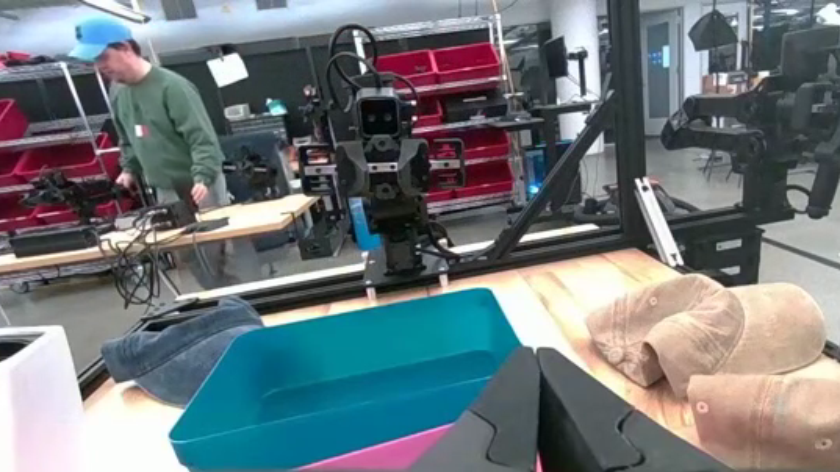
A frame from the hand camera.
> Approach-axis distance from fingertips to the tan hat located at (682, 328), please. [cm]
26.9
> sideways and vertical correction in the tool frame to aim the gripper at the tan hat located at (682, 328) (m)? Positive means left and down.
[-0.141, 0.113]
